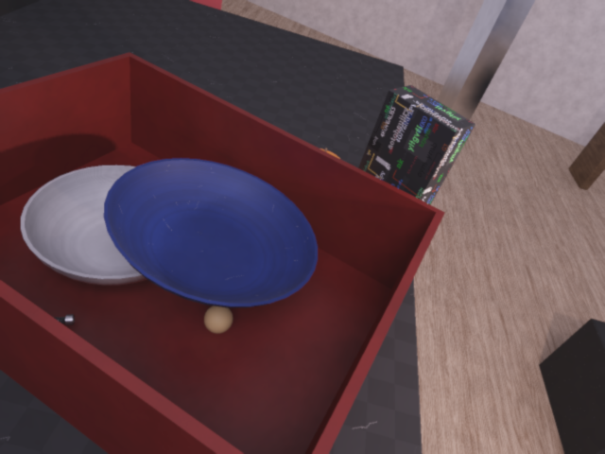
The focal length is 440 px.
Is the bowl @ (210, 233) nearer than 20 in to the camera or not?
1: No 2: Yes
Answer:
2
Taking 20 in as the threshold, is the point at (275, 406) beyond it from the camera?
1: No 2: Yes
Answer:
1
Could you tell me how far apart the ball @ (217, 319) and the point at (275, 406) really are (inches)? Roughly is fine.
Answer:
3 in
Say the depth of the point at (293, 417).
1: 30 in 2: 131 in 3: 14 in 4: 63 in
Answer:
3
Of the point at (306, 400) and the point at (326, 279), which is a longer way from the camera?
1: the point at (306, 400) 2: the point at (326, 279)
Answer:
2
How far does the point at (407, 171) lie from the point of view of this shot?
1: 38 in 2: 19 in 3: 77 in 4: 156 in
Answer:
2
